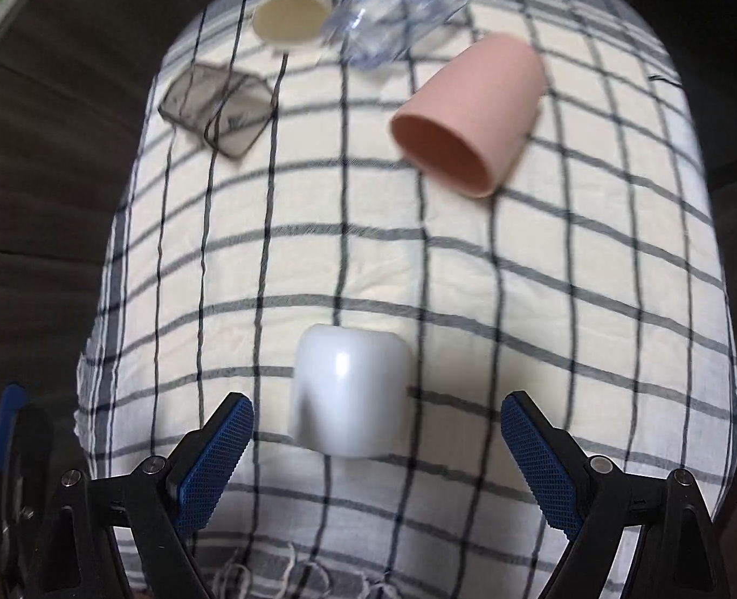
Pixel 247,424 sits 4.2 in from the camera.
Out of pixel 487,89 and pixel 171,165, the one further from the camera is pixel 171,165.
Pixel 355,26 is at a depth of 6.9 in.
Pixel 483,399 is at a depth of 7.9 in.
